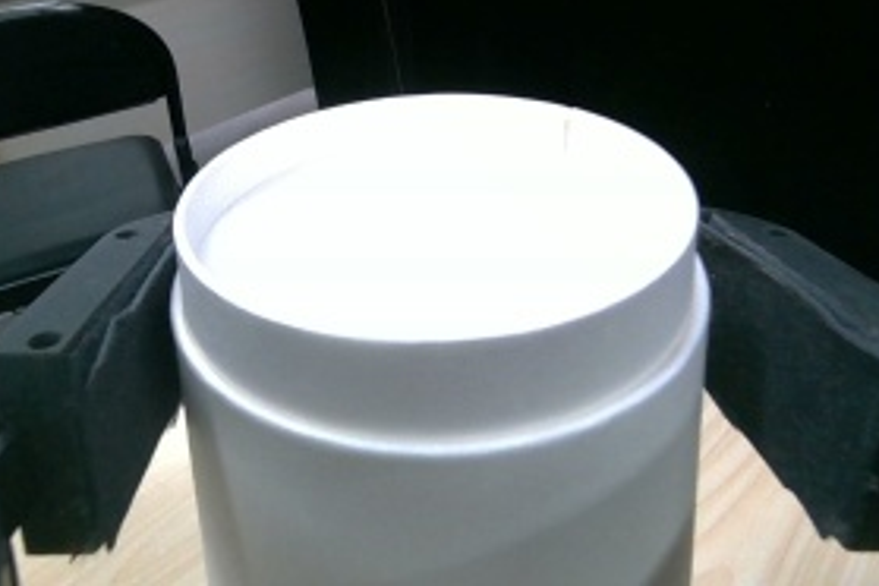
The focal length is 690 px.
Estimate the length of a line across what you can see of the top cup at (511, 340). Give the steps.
Physical size ≈ 5.7 cm
Opposite edges: (178, 340), (704, 340)
Apparent size = 704 − 178 = 526 px
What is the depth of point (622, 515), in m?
0.07
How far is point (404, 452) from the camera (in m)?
0.06
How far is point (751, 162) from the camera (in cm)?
91.5
